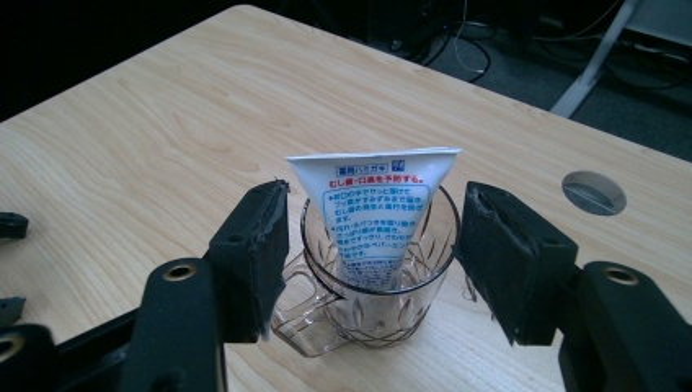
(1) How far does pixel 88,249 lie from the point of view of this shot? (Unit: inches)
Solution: roughly 11.4 in
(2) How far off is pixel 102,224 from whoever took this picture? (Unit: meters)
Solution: roughly 0.304 m
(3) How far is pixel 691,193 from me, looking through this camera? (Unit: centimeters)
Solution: roughly 29.7 cm
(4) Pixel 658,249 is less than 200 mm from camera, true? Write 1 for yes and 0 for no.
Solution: 0
